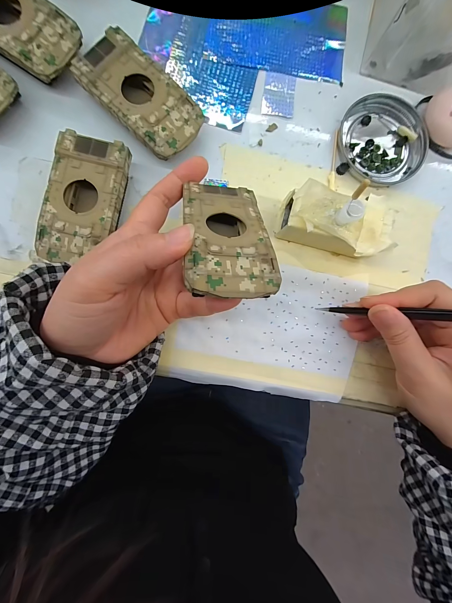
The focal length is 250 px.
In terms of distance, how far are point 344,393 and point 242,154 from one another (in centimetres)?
22.4

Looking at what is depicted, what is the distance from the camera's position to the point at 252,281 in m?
0.13

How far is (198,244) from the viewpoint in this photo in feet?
0.44

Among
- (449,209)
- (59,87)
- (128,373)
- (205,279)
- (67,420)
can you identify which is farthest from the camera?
(449,209)

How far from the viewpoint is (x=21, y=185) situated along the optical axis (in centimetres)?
20.3

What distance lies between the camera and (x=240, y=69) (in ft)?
0.72

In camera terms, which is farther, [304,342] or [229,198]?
[304,342]

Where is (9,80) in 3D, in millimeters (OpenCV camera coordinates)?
(-160, -164, 184)

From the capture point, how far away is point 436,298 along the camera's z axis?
0.522 ft

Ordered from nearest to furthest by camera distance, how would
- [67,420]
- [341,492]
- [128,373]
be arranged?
[128,373] → [67,420] → [341,492]

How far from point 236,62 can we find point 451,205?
233 millimetres

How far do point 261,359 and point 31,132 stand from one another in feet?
0.88

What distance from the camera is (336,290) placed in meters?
0.22

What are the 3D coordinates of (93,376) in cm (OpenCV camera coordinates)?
(-7.2, 4.1, 13.5)

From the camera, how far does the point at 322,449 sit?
3.343 feet

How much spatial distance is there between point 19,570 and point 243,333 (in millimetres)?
174

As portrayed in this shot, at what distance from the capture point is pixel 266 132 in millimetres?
219

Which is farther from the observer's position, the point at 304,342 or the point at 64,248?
the point at 304,342

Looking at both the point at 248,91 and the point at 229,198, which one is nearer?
the point at 229,198

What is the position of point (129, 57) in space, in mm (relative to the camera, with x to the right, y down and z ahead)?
(-73, -185, 188)

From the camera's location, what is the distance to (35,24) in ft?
0.61

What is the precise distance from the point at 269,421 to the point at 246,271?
1.009 ft

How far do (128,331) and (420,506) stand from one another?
278 mm
